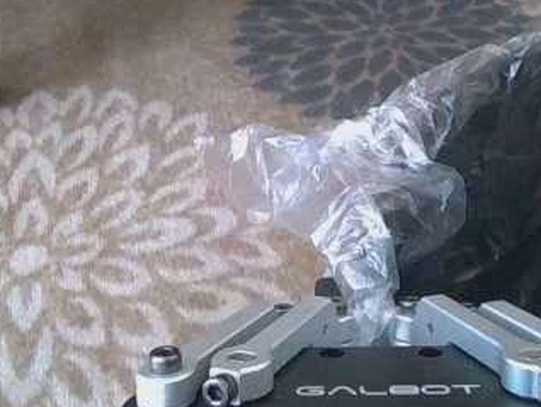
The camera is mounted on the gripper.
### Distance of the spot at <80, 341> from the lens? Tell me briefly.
The depth of the spot at <80, 341> is 55.2 cm.

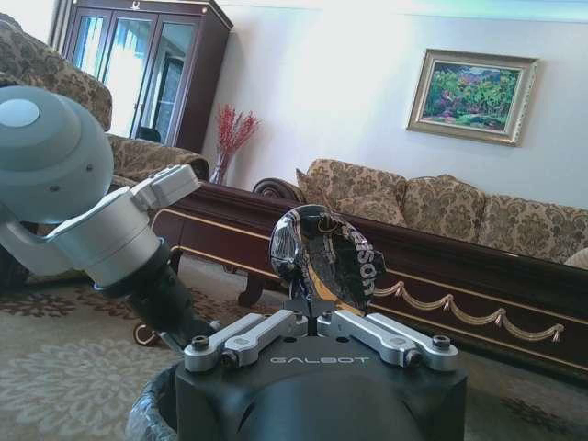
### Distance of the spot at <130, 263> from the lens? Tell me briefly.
The depth of the spot at <130, 263> is 28.4 cm.

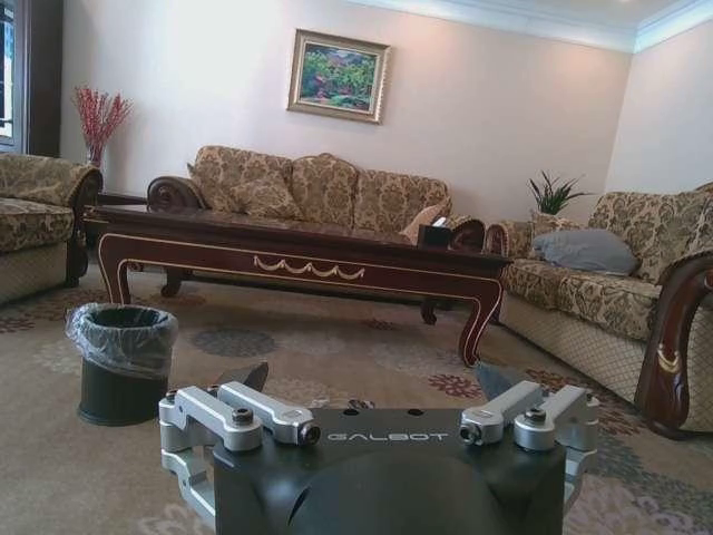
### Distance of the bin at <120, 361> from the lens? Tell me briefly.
The depth of the bin at <120, 361> is 109.7 cm.

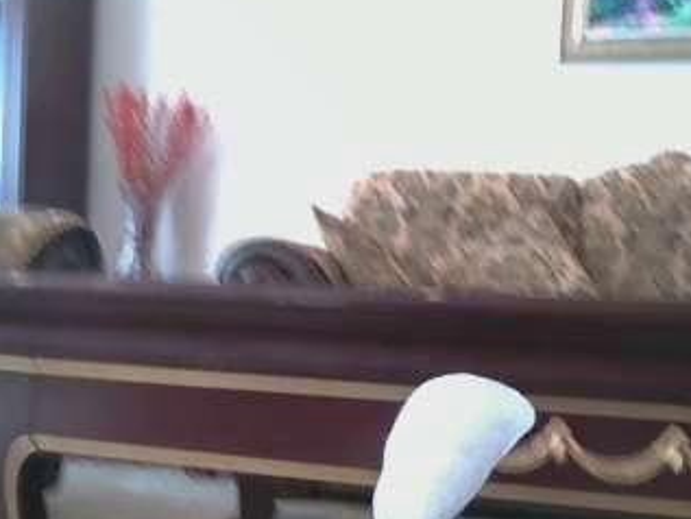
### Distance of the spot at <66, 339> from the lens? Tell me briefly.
The depth of the spot at <66, 339> is 99.5 cm.

